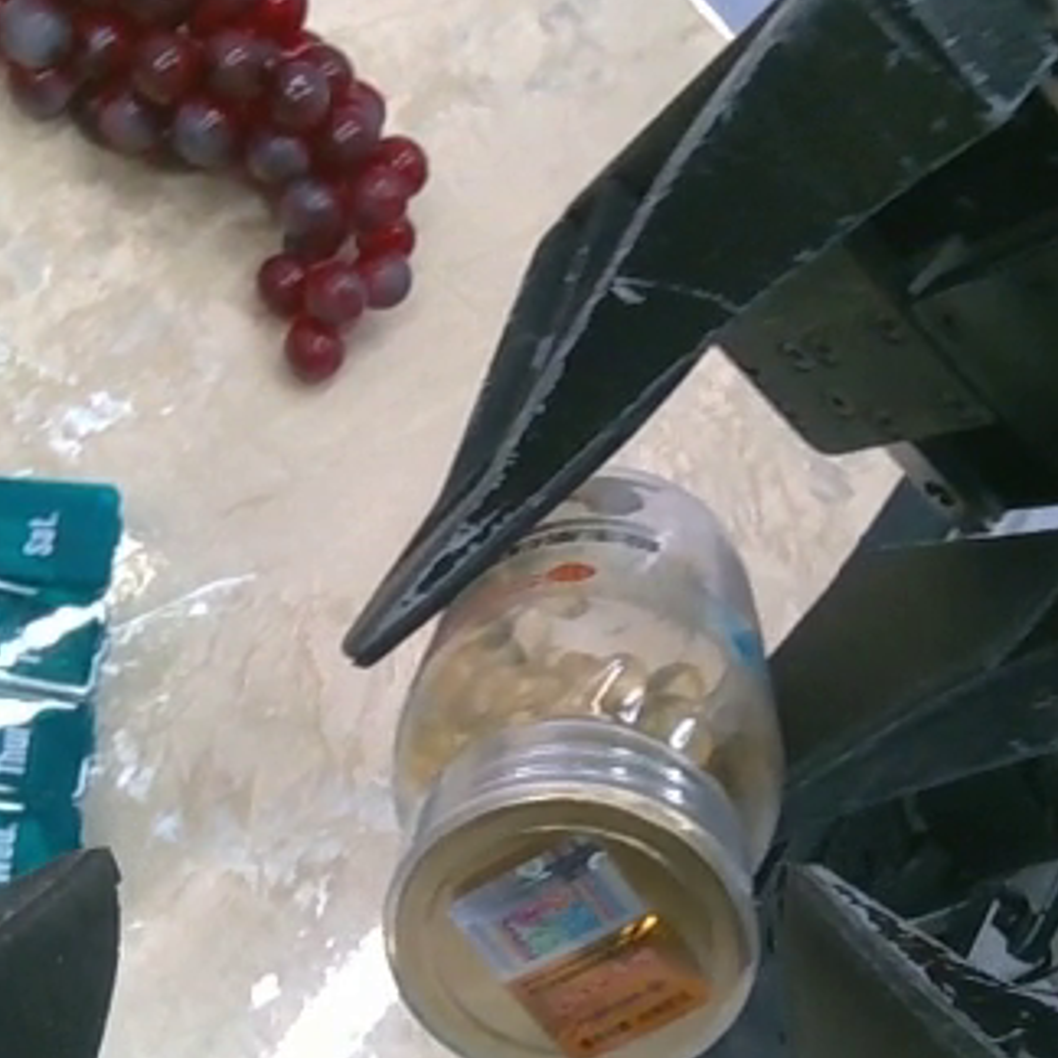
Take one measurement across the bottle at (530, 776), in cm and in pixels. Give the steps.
True size ~ 4.9 cm
Endpoints: (395, 768), (780, 791)
Apparent size = sqrt((780 - 395)**2 + (791 - 768)**2) = 386 px
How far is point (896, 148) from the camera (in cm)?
12.2
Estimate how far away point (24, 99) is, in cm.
39.5
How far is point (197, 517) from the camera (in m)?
0.393
